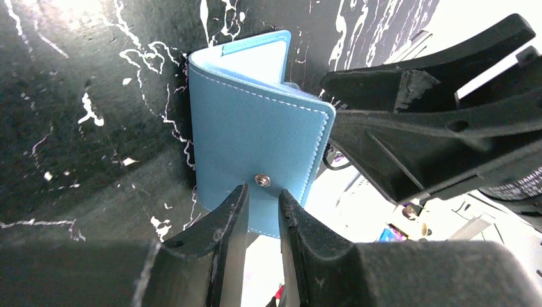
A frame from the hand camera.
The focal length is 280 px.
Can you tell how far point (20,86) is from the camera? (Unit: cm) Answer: approx. 9 cm
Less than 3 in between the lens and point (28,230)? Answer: no
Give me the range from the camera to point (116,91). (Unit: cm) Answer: approx. 12 cm
